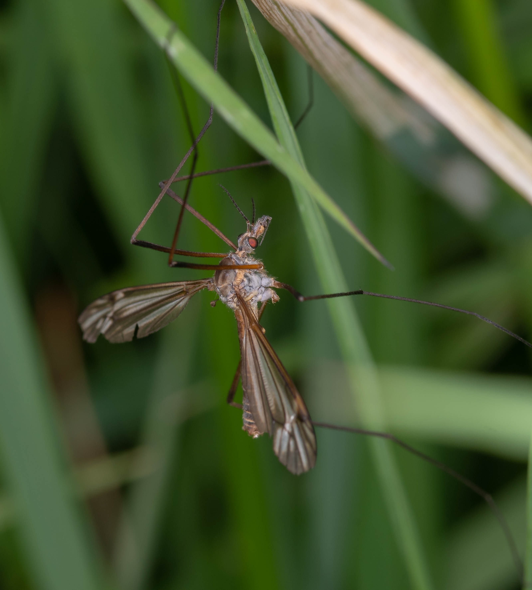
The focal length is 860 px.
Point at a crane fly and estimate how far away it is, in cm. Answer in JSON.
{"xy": [255, 350], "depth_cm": 7.5}
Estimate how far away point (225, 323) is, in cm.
8.4
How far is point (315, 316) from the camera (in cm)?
9.2
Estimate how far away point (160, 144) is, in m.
0.106
